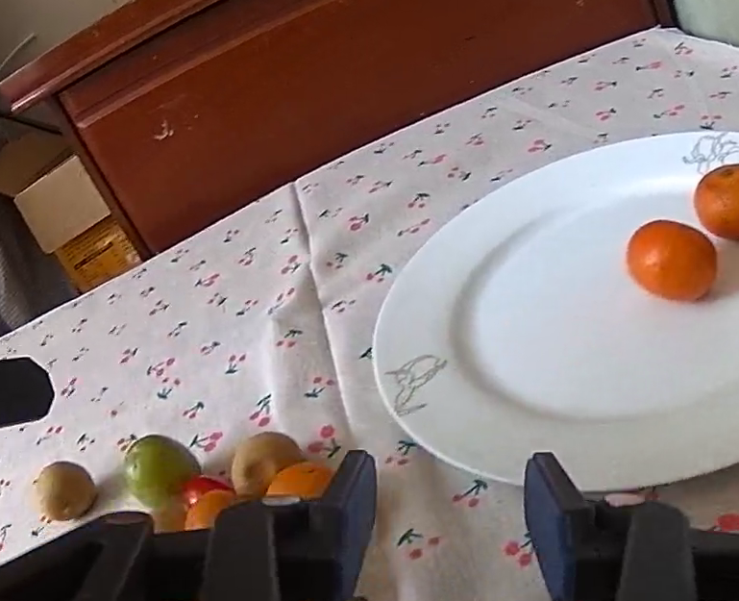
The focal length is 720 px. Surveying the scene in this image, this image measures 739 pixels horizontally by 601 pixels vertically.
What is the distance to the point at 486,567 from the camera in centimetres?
19.2

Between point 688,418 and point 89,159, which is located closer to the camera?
point 688,418

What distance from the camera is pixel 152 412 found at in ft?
1.120

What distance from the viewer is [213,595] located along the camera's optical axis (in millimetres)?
72

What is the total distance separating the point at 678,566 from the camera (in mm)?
72

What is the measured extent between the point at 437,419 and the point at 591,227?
121 mm

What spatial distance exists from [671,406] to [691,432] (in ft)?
0.061

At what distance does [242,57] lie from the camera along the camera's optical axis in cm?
47.1

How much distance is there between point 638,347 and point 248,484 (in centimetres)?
14.3

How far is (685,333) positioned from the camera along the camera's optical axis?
8.83 inches

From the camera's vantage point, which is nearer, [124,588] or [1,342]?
[124,588]

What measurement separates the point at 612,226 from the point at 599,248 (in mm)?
15

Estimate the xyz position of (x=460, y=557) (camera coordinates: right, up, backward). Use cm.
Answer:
(2.5, -7.4, -19.7)

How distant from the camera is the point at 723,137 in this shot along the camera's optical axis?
0.290 metres

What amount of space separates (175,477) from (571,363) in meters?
0.153

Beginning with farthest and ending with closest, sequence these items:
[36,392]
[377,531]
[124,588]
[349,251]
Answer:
[349,251] → [377,531] → [36,392] → [124,588]

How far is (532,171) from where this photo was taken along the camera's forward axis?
36.7 cm

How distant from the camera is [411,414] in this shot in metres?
0.236

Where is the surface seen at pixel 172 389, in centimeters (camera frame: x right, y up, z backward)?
(-9.8, -4.4, -34.6)

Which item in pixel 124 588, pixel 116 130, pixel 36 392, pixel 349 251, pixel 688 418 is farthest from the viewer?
pixel 116 130

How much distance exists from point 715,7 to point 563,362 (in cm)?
32.1

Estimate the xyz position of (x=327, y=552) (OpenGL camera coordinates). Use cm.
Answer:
(-0.6, -3.4, -9.2)

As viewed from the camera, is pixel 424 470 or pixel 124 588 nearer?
pixel 124 588
